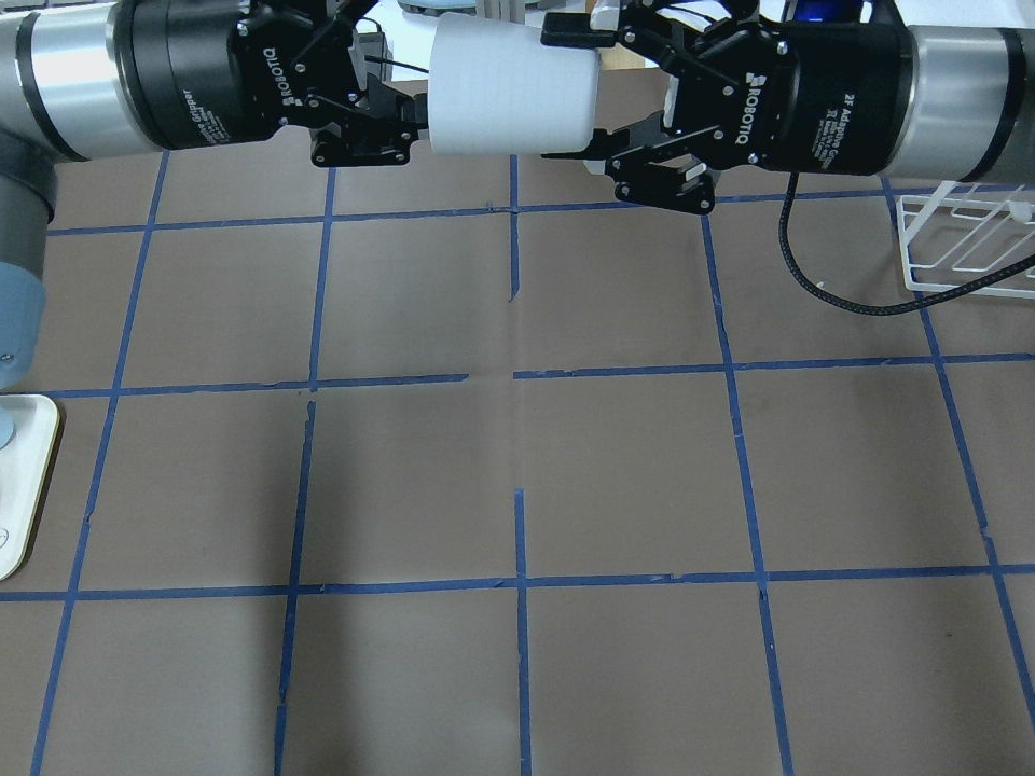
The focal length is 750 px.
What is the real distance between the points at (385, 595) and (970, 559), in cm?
60.3
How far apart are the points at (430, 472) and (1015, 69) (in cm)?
62.9
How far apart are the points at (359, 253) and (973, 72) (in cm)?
73.7
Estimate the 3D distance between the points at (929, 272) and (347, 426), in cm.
71.8
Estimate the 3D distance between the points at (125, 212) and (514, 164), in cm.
53.0
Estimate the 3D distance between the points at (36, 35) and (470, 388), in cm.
57.3
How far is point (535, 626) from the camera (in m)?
0.77
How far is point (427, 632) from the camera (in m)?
0.77
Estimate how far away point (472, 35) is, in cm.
38.3
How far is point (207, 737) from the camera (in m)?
0.74
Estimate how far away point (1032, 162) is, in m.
0.37
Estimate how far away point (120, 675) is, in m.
0.77
